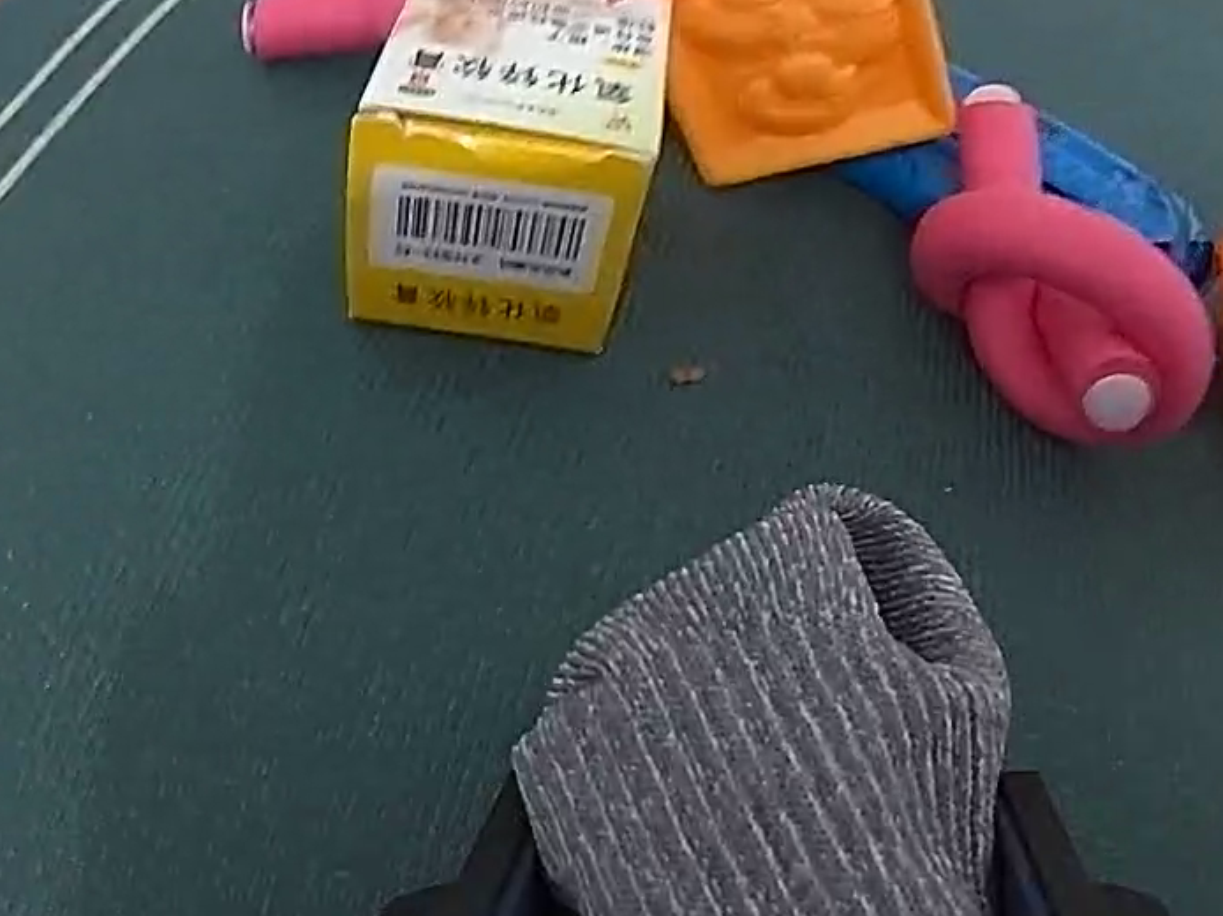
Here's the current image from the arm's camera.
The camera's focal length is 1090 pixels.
To look directly at the pink toy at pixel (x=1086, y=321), should a person facing the camera head-on turn right or left?
Answer: left
Which of the image's two halves, left or right, should you print if you want the pink toy out of the print?
Answer: left
